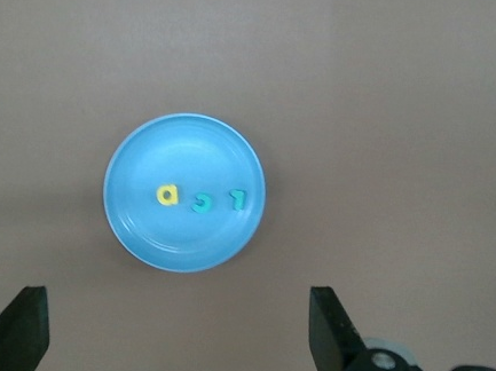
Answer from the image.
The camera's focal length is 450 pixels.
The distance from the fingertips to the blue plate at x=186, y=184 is 40.1 cm.
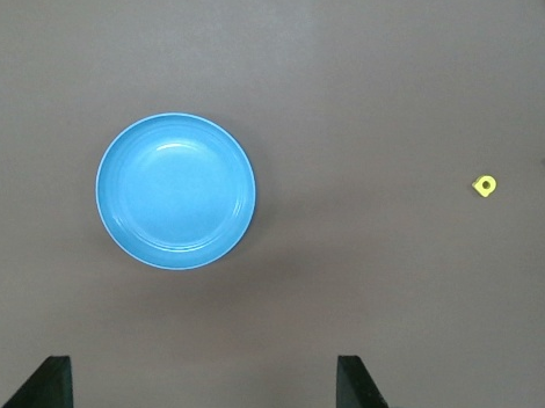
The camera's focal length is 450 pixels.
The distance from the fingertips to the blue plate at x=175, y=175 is 42.4 cm.
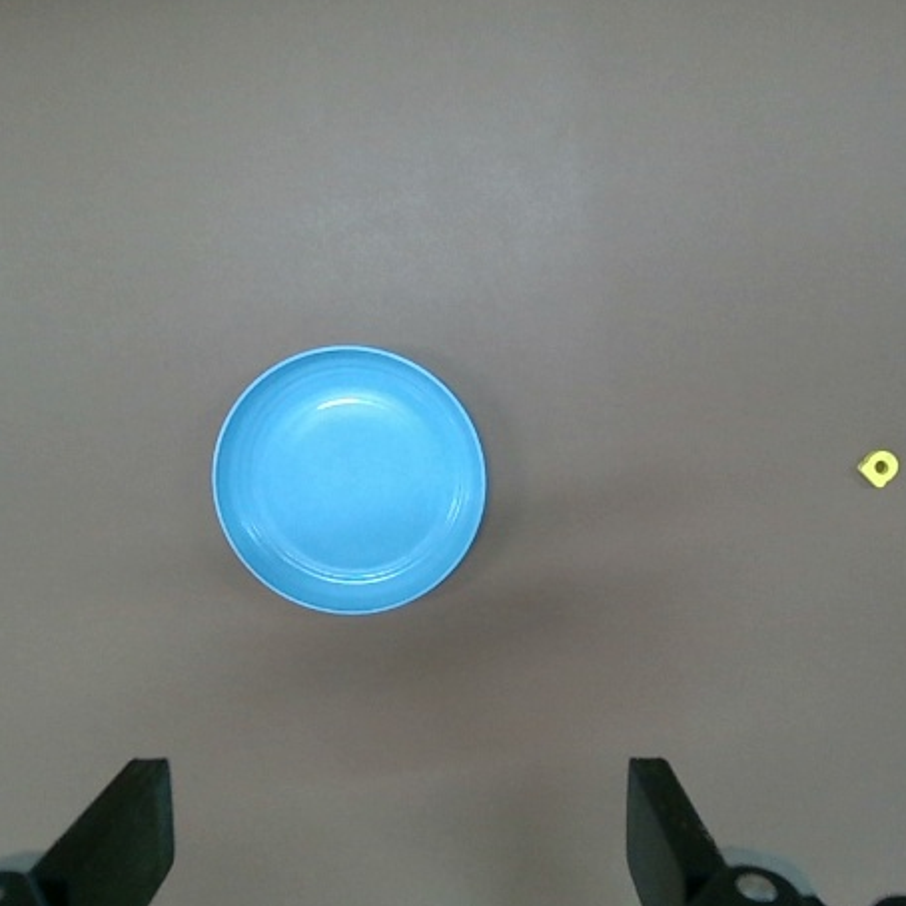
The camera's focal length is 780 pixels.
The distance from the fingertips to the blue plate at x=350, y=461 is 42.6 cm.
